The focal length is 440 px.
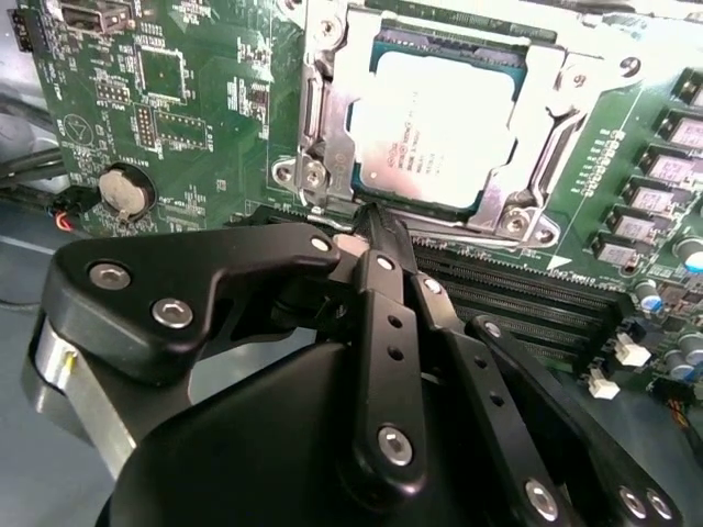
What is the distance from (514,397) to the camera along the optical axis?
0.109 metres

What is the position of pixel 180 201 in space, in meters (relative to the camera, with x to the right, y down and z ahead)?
(-0.070, -0.024, 0.179)

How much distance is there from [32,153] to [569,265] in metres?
0.233

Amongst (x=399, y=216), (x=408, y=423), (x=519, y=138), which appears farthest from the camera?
(x=399, y=216)

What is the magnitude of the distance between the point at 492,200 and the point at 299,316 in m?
0.074

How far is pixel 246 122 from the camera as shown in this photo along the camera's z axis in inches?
5.96

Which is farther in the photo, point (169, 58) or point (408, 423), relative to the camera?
point (169, 58)

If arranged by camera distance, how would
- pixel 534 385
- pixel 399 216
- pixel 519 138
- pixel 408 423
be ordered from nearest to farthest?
1. pixel 408 423
2. pixel 534 385
3. pixel 519 138
4. pixel 399 216

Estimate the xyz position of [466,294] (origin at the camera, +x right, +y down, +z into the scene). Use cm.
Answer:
(4.6, 1.4, 17.1)

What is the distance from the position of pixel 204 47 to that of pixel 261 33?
0.021m

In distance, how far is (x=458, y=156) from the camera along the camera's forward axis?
0.134m

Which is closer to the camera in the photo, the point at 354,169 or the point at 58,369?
the point at 58,369

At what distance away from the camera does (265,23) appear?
0.131 meters

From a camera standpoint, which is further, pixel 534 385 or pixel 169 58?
pixel 169 58

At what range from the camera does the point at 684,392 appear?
0.574 ft

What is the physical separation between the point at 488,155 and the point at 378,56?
0.144 ft

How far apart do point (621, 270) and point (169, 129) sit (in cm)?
17.1

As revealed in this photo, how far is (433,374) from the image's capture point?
100mm

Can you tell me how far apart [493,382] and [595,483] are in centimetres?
2.5

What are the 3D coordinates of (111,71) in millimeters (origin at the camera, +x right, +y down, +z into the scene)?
(-84, -66, 152)

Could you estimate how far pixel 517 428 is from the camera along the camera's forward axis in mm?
82

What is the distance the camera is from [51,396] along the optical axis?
0.078 meters

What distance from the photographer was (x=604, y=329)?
15.9 cm
